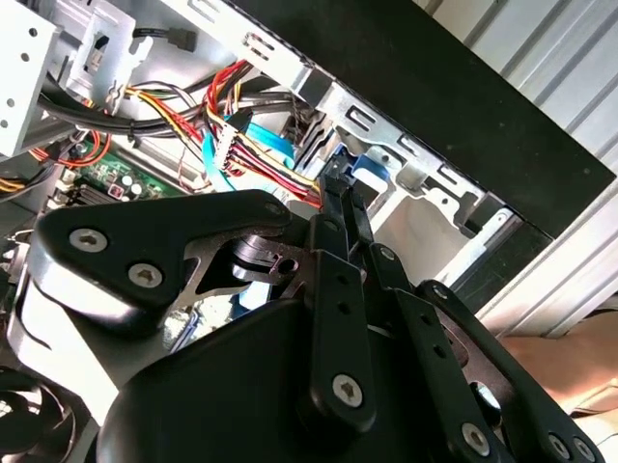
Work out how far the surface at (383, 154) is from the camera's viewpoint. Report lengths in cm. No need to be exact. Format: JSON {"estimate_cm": 17}
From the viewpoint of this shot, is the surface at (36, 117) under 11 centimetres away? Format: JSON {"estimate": false}
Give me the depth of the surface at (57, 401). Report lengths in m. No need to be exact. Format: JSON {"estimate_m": 0.35}
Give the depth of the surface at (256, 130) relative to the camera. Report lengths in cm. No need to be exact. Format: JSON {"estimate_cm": 20}
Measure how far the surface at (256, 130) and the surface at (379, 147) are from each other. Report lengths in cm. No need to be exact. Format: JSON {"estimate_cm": 7}
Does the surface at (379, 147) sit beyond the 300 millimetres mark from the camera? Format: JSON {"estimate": false}
